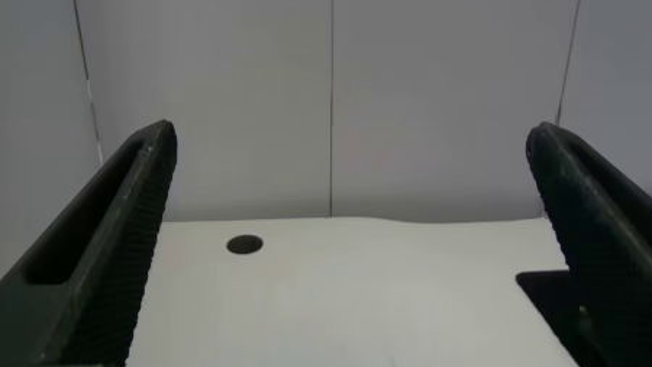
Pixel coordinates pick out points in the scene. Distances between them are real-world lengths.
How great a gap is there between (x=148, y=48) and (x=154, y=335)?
0.437 metres

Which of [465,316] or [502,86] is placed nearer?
[465,316]

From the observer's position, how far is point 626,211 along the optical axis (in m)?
0.087

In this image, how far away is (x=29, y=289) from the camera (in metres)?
0.073

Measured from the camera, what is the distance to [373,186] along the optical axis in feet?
2.829

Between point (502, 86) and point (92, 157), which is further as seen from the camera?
point (502, 86)

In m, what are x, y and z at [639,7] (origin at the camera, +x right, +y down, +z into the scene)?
(0.516, -0.288, 0.756)

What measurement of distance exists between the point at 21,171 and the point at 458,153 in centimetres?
66.5

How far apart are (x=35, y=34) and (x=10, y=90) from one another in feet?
0.356

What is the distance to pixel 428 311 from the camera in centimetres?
62.3

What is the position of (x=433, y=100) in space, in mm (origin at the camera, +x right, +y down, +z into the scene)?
(185, -142, 799)

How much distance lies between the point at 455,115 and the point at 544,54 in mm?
175

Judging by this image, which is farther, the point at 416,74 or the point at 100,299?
the point at 416,74

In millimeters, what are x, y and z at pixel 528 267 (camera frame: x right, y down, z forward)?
(301, 124, 711)

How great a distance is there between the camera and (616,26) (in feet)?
2.512

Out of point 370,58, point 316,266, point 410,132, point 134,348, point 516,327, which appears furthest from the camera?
point 410,132

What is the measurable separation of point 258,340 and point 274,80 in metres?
0.409

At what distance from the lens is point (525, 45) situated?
768 mm

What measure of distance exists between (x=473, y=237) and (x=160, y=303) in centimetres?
49.9

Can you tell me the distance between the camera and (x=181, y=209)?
84.8cm

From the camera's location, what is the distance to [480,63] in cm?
77.5

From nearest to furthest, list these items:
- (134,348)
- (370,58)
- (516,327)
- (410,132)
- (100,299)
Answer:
(100,299)
(134,348)
(516,327)
(370,58)
(410,132)

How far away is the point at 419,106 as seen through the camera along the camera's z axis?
80.2cm
